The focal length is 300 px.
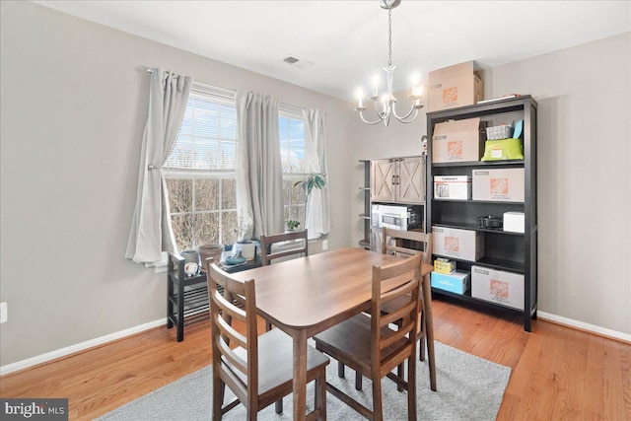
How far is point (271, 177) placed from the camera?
332 centimetres

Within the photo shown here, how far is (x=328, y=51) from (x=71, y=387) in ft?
10.7

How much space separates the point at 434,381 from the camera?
1927 mm

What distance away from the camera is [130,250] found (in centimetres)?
253

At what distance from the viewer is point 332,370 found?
2.17m

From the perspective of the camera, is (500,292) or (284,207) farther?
(284,207)

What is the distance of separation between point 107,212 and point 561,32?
13.0 ft

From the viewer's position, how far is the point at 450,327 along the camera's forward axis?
2.79 metres

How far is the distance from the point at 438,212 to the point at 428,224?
0.92 feet

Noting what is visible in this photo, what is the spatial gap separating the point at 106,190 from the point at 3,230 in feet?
2.12

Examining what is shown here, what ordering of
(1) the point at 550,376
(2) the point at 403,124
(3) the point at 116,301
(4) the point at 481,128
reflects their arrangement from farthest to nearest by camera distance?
(2) the point at 403,124, (4) the point at 481,128, (3) the point at 116,301, (1) the point at 550,376

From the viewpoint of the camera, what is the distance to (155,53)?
264 centimetres

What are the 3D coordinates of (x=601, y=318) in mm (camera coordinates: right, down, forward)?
(2496, 945, 2658)

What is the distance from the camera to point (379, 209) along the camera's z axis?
12.4ft

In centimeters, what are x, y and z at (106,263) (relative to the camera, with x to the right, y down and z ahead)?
(-169, 43, 246)

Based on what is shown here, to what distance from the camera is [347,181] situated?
448 cm

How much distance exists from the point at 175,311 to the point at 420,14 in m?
3.14

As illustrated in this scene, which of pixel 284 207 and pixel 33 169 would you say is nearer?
pixel 33 169

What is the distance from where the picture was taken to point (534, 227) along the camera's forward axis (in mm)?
2867

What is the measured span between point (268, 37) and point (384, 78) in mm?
1489

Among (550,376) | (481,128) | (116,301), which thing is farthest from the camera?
(481,128)

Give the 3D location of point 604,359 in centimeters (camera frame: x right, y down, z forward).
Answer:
(216, 111, 228)
